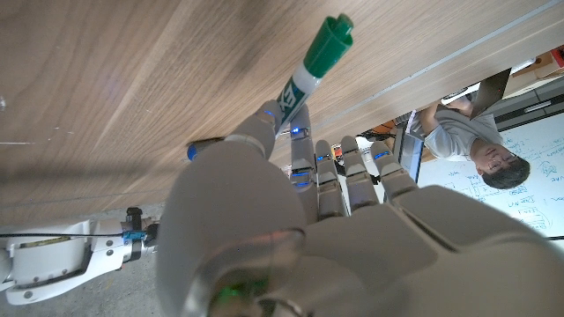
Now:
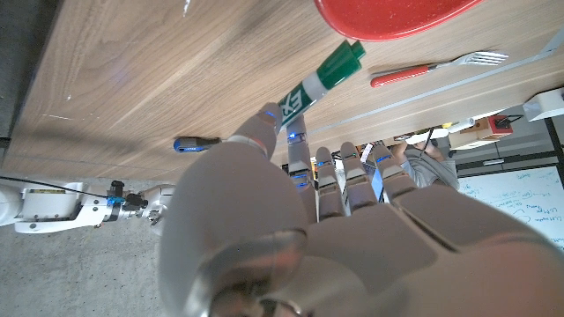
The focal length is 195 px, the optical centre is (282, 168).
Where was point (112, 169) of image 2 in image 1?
[117, 199]
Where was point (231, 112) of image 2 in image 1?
[267, 86]
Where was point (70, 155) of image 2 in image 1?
[58, 194]
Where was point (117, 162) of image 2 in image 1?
[121, 190]
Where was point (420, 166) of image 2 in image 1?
[455, 128]
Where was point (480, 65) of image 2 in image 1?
out of view
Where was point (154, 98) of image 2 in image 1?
[149, 78]
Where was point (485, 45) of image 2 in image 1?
out of view
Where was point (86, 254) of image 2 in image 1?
[107, 302]
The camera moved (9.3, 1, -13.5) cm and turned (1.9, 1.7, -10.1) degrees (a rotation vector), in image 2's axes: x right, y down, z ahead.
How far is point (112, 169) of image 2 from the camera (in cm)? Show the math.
Same point in image 1: (117, 199)
Lens distortion: small
Without the rotation = (117, 199) rotated by (-1.9, -1.7, 10.1) degrees = (103, 176)
Disparity in x = 103 − 112 = -9 px, too small to triangulate
Estimated depth ≈ 69.8 cm
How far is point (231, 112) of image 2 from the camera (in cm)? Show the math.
Same point in image 1: (267, 86)
Lens distortion: small, but non-square pixels can throw off triangulation
Estimated depth ≈ 39.5 cm
